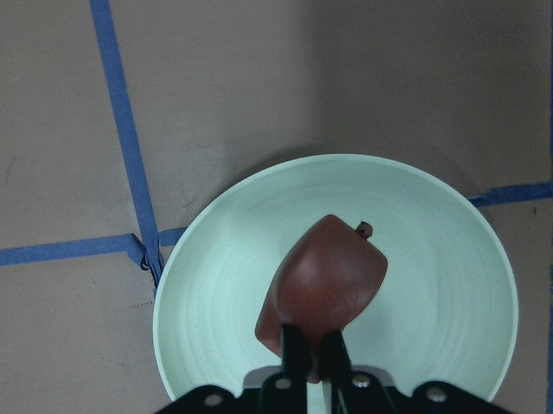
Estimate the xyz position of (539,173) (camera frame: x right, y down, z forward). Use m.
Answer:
(0.154, -0.019, 0.237)

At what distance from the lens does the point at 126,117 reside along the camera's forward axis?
227 mm

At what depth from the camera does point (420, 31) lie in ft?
0.716

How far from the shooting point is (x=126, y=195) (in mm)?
237

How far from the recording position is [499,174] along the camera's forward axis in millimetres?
237

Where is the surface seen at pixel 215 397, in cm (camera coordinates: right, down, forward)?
(-1.7, 5.0, 10.5)

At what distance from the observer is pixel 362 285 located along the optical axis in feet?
0.479

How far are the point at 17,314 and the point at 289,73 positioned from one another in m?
0.225

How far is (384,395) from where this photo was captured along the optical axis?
108 millimetres

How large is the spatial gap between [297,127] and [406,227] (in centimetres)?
8.7

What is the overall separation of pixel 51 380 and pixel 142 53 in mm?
217

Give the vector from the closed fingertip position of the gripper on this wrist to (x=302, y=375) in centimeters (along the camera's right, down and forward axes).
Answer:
(-0.5, -0.8, -4.1)

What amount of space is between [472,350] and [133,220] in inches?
8.72

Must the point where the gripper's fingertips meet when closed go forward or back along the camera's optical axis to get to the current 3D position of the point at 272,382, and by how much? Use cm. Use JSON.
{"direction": "back", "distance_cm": 4.7}

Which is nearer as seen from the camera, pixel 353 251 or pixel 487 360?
pixel 353 251

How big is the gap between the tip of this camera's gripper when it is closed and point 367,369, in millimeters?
74

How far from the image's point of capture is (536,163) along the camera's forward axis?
0.774 ft

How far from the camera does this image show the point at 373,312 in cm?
25.1

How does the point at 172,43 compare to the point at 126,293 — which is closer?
the point at 172,43

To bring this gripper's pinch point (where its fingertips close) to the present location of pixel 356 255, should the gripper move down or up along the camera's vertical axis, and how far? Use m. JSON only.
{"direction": "up", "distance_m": 0.040}

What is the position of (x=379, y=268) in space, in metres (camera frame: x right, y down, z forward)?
(0.037, 0.023, 0.150)

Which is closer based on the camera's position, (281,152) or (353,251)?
(353,251)

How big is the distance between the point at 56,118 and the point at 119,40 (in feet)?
0.189

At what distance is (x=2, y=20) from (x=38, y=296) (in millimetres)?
161

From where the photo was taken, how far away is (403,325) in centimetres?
25.3
